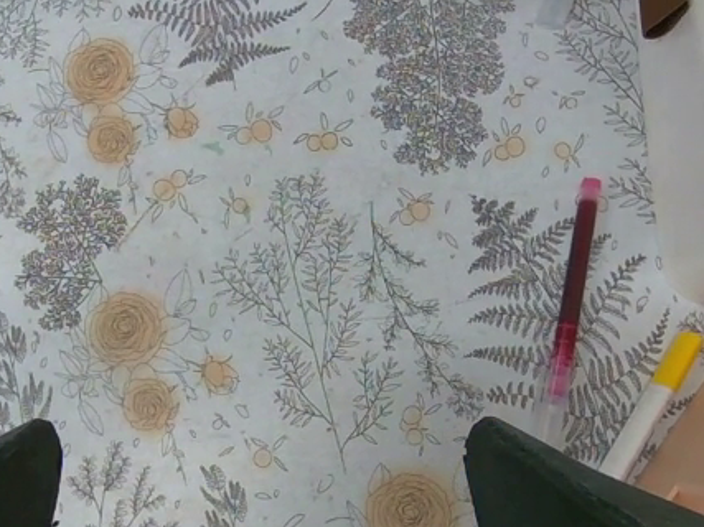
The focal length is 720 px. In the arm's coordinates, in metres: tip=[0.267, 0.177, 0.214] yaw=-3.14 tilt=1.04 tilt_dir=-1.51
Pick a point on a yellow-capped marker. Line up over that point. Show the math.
Yellow-capped marker: pixel (678, 356)
Spot straight below the gripper: (306, 451)
Error right in the image ≈ 0.178 m
Error up in the image ≈ 0.044 m
Image right, in the arm's axes = (cos(yaw), sin(yaw)) = (cos(-3.14), sin(-3.14)) = (-1.000, -0.002)
Image up, in the arm's axes = (-sin(yaw), cos(yaw)) = (0.002, -1.000)
Move = error right · image right + error up · image up = 0.178 · (-1.000, -0.002) + 0.044 · (0.002, -1.000) = (-0.178, -0.044) m
New position = tip + move = (0.267, 0.177) + (-0.178, -0.044) = (0.089, 0.133) m
Length of the move = √((-0.178)² + (-0.044)²) = 0.183 m
Lined up before the move (within 0.02 m)? 0.183 ≥ 0.02, so no
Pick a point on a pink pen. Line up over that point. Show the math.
Pink pen: pixel (586, 203)
Spot straight below the gripper: (306, 451)
Error right in the image ≈ 0.141 m
Error up in the image ≈ 0.123 m
Image right, in the arm's axes = (cos(yaw), sin(yaw)) = (cos(-3.14), sin(-3.14)) = (-1.000, -0.002)
Image up, in the arm's axes = (-sin(yaw), cos(yaw)) = (0.002, -1.000)
Move = error right · image right + error up · image up = 0.141 · (-1.000, -0.002) + 0.123 · (0.002, -1.000) = (-0.141, -0.123) m
New position = tip + move = (0.267, 0.177) + (-0.141, -0.123) = (0.126, 0.054) m
Length of the move = √((-0.141)² + (-0.123)²) = 0.187 m
Lined up before the move (within 0.02 m)? 0.187 ≥ 0.02, so no
